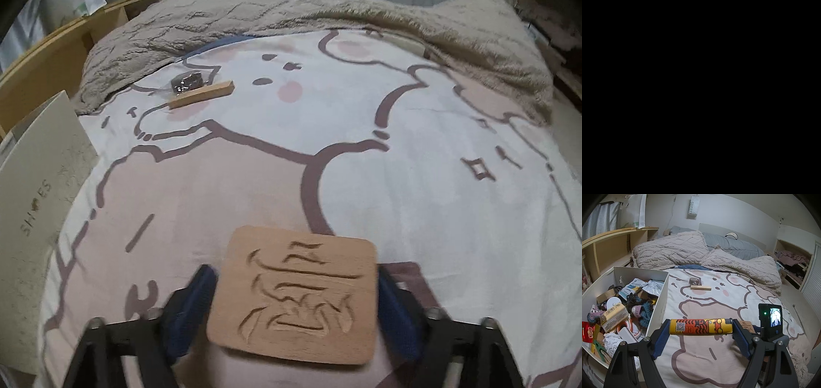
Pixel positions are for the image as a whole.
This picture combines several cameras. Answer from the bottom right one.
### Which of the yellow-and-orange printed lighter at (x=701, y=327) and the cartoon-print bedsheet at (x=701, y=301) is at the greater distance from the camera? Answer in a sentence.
For the yellow-and-orange printed lighter at (x=701, y=327) versus the cartoon-print bedsheet at (x=701, y=301), the deeper object is the cartoon-print bedsheet.

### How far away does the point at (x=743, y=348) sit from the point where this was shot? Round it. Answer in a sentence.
Looking through the camera, the point at (x=743, y=348) is about 7 cm away.

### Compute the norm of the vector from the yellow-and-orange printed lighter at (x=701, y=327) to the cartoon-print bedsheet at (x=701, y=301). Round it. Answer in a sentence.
The vector from the yellow-and-orange printed lighter at (x=701, y=327) to the cartoon-print bedsheet at (x=701, y=301) has a length of 27 cm.

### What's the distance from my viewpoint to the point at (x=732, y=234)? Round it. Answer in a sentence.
The distance from the camera to the point at (x=732, y=234) is 89 cm.

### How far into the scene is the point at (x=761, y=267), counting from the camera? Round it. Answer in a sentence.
The z-distance from the camera to the point at (x=761, y=267) is 61 cm.

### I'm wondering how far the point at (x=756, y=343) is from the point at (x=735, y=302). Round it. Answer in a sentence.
The point at (x=756, y=343) lies at a distance from the point at (x=735, y=302) of about 35 cm.

